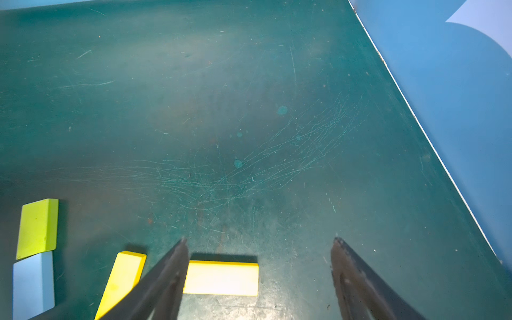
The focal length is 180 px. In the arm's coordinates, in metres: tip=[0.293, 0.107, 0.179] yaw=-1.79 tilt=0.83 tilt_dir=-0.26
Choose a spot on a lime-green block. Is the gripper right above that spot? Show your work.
Lime-green block: pixel (45, 228)
Going straight down, the gripper lands at: (250, 238)
Error right in the picture ≈ -0.260 m
Error up in the picture ≈ 0.009 m
Picture right, in the arm's axes = (cos(yaw), sin(yaw)) = (cos(-1.79), sin(-1.79)) = (-0.217, -0.976)
Picture up, in the arm's axes = (-sin(yaw), cos(yaw)) = (0.976, -0.217)
Move = error right · picture right + error up · picture up = -0.260 · (-0.217, -0.976) + 0.009 · (0.976, -0.217) = (0.065, 0.252) m
Goal = tip + move = (0.293, 0.107) + (0.065, 0.252) = (0.358, 0.359) m
Length of the move = √(0.065² + 0.252²) = 0.260 m
Lined up (within 0.02 m)? 0.260 ≥ 0.02, so no
